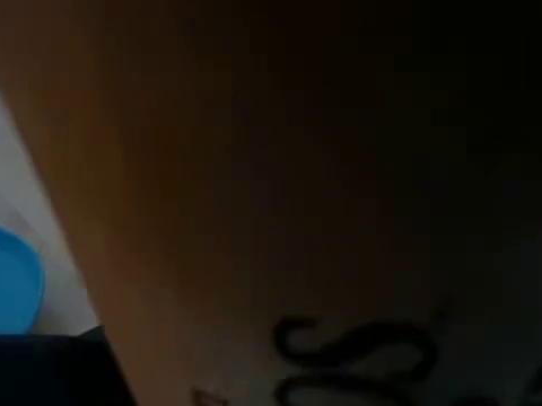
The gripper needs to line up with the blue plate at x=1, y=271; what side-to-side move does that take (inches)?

left: 10.4

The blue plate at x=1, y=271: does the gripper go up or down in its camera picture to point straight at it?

down

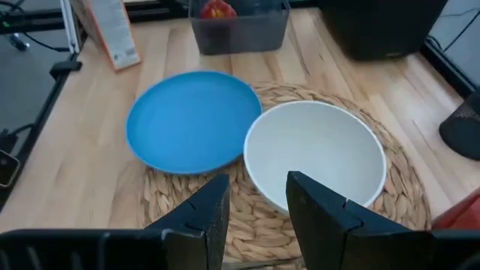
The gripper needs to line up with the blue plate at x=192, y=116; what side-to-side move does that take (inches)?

left: 3.3

